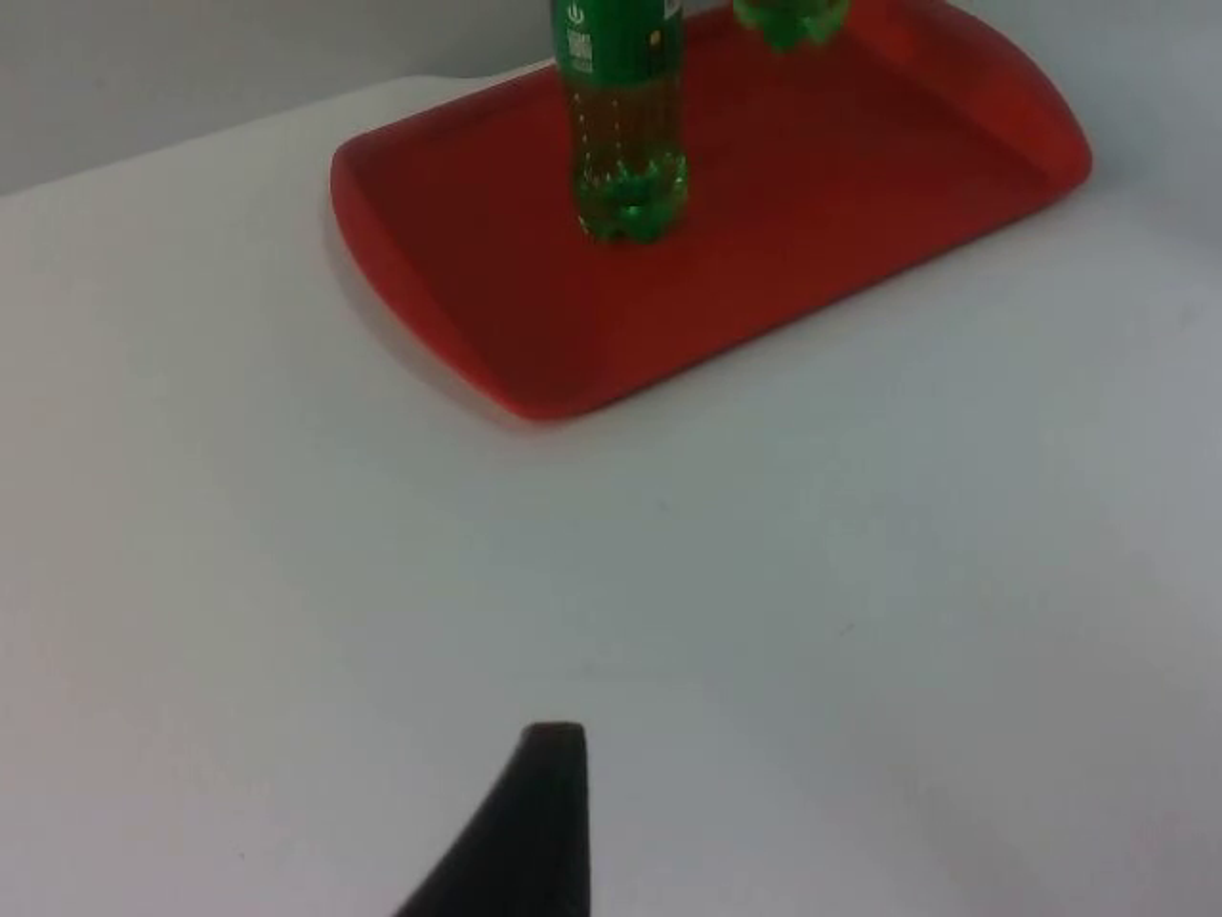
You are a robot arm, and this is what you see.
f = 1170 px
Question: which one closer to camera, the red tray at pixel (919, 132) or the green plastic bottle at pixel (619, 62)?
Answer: The green plastic bottle

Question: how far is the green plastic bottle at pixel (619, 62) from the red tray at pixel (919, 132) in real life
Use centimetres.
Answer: 21.8 centimetres

